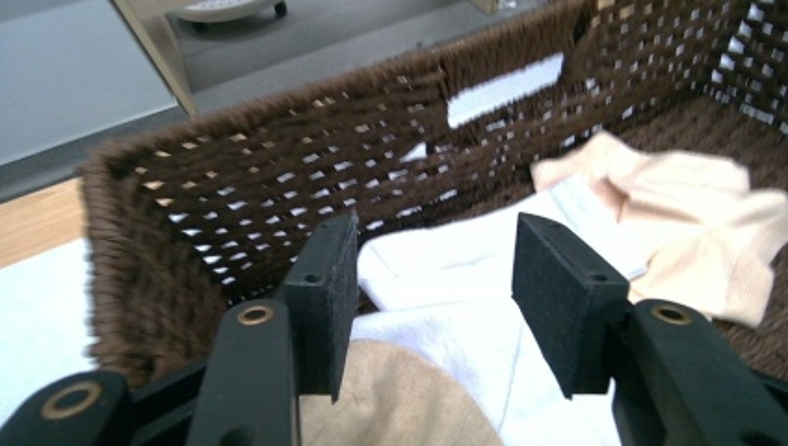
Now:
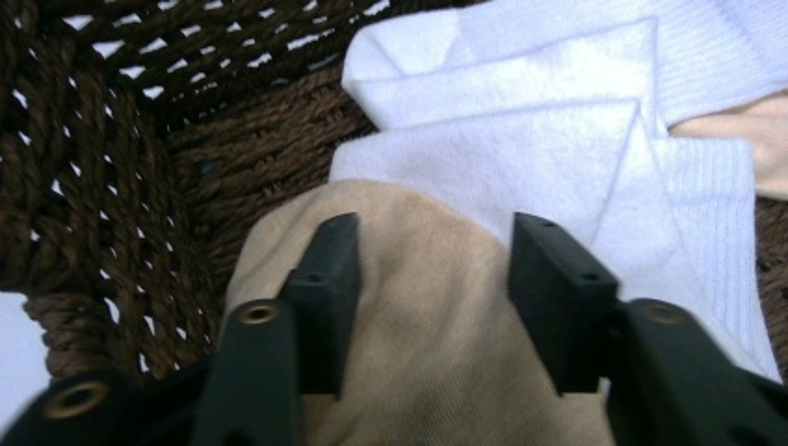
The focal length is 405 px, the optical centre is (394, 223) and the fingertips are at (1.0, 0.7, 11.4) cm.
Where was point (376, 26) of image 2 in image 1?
[375, 240]
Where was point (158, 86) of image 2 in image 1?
[224, 266]
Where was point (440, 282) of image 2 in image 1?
[421, 410]
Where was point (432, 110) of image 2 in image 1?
[413, 299]
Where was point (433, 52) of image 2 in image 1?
[413, 260]
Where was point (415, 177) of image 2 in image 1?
[402, 340]
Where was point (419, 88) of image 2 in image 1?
[404, 284]
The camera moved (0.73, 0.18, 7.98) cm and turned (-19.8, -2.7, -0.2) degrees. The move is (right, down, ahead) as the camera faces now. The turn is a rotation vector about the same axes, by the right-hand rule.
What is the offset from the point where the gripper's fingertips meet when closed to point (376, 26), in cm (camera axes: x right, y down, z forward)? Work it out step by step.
In image 1: (375, 240)
Lens distortion: small
Without the rotation = (375, 240) rotated by (19.8, 2.7, 0.2) degrees = (394, 96)
Parallax in y = 96 − 26 = 70 px
Pixels from centre = 96 − 223 = -127 px
Depth = (focal length × move down − pixels from centre × move ahead) ÷ parallax = (405 × 0.18 − (-127) × 7.98) ÷ 70 = (72.9 − (-1013.46)) ÷ 70 = 1086.36 ÷ 70 = 15.5 cm
Right of the camera = (x − centre x) × depth ÷ focal length = (376 − 394) × 15.5 ÷ 405 = -0.7 cm
Down from the camera = (y − centre y) × depth ÷ focal length = (26 − 223) × 15.5 ÷ 405 = -7.5 cm
Offset = (right, down, depth) − fingertips = (-0.7, -7.5, 15.5) − (1.0, 0.7, 11.4) = (-1.7, -8.2, 4.1) cm
Is that point where the fingertips would close? no
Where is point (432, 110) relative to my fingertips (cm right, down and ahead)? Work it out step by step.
In image 1: (413, 299)
Lens distortion: small
Without the rotation = (413, 299) rotated by (19.8, 2.7, 0.2) degrees = (432, 158)
Parallax in y = 158 − 110 = 48 px
Pixels from centre = 158 − 223 = -65 px
Depth = (focal length × move down − pixels from centre × move ahead) ÷ parallax = (405 × 0.18 − (-65) × 7.98) ÷ 48 = (72.9 − (-518.7)) ÷ 48 = 591.6 ÷ 48 = 12.3 cm
Right of the camera = (x − centre x) × depth ÷ focal length = (432 − 394) × 12.3 ÷ 405 = 1.2 cm
Down from the camera = (y − centre y) × depth ÷ focal length = (110 − 223) × 12.3 ÷ 405 = -3.4 cm
Offset = (right, down, depth) − fingertips = (1.2, -3.4, 12.3) − (1.0, 0.7, 11.4) = (0.2, -4.1, 0.9) cm
Is that point where the fingertips would close? no
